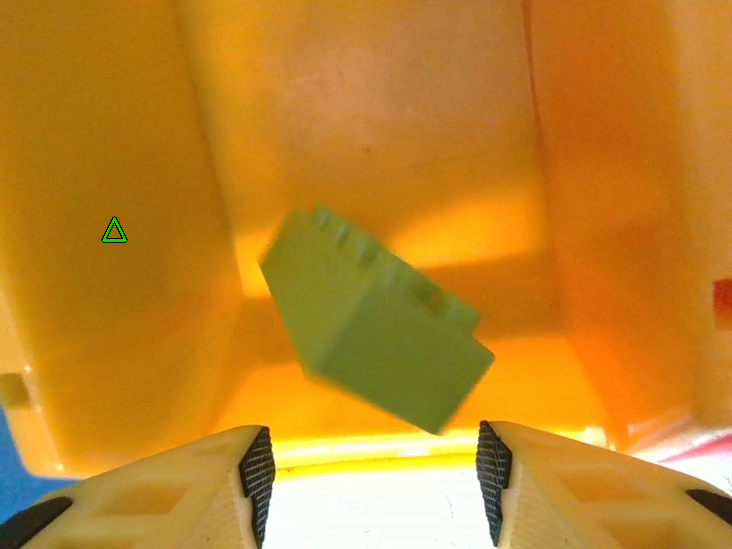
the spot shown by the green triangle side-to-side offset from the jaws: Left: 0.055 m
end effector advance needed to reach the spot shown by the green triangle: 0.020 m
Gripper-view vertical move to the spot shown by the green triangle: Up
